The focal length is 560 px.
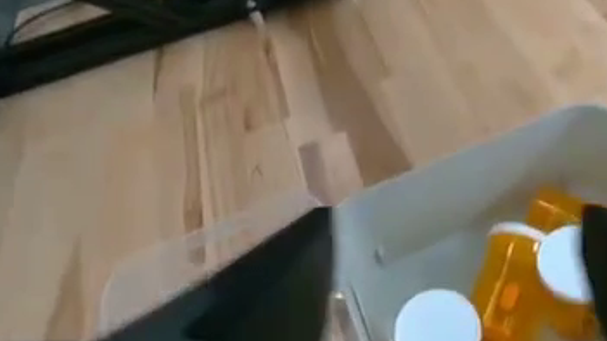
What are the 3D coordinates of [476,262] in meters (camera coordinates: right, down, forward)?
(0.118, 0.063, 0.374)

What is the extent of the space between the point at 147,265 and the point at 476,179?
0.213 meters

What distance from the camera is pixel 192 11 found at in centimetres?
64.7

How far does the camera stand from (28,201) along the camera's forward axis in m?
0.557

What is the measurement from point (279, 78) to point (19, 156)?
0.262 metres

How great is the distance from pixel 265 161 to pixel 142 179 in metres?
0.114

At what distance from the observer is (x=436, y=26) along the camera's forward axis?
0.545 metres

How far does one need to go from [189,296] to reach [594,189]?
361 millimetres

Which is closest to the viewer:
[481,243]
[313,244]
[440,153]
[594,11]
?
[313,244]

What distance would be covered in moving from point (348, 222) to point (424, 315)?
0.275 ft

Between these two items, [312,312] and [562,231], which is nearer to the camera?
[312,312]

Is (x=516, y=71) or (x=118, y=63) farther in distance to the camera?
(x=118, y=63)

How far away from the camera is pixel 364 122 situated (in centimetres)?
49.2

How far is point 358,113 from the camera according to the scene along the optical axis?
502 millimetres

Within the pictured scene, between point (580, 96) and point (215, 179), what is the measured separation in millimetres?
319

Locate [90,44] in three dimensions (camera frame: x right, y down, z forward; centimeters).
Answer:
(-23.4, -14.3, 67.6)

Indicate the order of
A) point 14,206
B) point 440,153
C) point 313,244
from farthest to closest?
point 14,206, point 440,153, point 313,244

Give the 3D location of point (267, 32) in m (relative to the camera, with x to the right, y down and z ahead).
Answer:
(-0.037, -0.151, 0.622)

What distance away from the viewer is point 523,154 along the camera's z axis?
0.355m

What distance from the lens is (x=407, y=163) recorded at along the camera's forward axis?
45.0 cm

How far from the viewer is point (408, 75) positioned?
0.514 metres

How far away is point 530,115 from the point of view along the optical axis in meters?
0.440
